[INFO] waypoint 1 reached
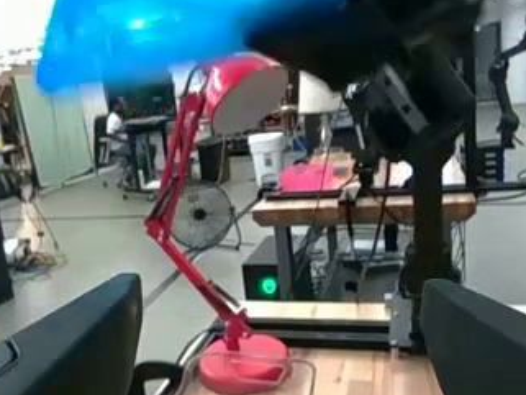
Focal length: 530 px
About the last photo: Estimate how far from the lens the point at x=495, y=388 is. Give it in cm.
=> 8 cm
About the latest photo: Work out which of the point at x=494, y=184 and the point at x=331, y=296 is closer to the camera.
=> The point at x=494, y=184
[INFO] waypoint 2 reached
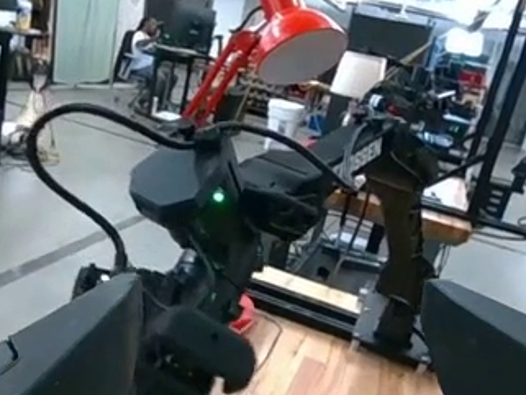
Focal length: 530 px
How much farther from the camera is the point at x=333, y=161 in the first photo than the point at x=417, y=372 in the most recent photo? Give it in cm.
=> 175 cm
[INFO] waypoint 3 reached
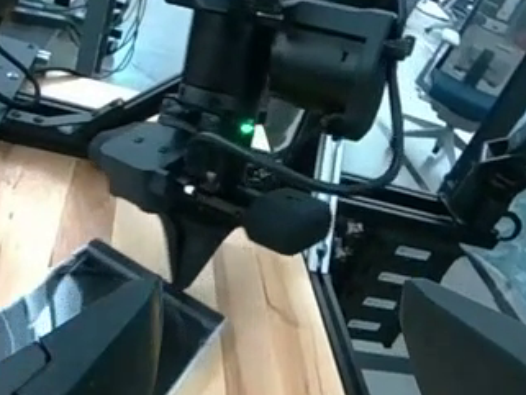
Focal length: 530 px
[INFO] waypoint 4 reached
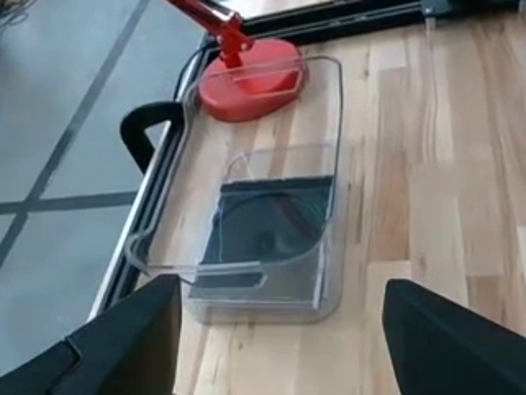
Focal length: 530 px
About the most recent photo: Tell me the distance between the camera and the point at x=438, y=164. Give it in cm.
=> 54 cm
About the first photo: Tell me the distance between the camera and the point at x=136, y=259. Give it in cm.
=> 435 cm
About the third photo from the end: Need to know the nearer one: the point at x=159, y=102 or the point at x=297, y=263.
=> The point at x=297, y=263
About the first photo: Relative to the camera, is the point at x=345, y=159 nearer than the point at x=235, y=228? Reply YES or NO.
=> YES
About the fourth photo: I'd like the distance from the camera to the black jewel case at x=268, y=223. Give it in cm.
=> 53 cm
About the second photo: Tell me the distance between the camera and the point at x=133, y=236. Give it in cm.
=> 331 cm
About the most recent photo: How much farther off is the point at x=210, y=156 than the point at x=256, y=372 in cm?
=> 22 cm
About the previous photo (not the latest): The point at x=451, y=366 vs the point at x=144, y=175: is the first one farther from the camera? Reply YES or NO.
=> NO
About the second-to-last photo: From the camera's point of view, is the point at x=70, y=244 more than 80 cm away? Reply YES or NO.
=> NO
